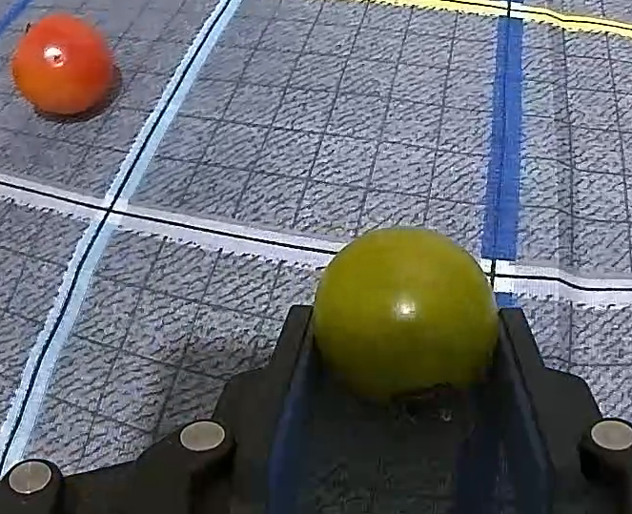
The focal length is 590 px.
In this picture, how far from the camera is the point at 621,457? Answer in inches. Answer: 2.7 in
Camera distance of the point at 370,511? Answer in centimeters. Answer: 11.2 cm
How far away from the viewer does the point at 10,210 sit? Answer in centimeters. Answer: 16.2 cm
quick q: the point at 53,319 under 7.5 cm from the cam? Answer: nope
